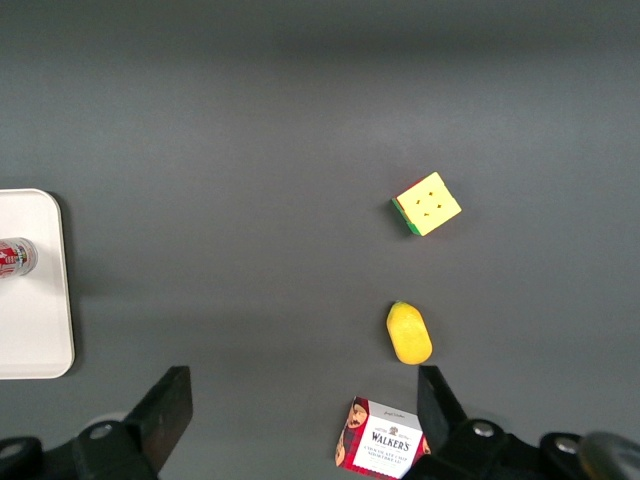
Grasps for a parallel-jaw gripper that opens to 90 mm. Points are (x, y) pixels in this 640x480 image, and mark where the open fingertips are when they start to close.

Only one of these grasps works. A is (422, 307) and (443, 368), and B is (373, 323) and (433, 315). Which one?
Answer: B

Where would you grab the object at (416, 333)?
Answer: [[381, 336], [429, 320]]

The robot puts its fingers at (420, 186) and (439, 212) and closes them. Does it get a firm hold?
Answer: No

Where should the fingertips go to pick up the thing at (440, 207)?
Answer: [[397, 222], [448, 187]]

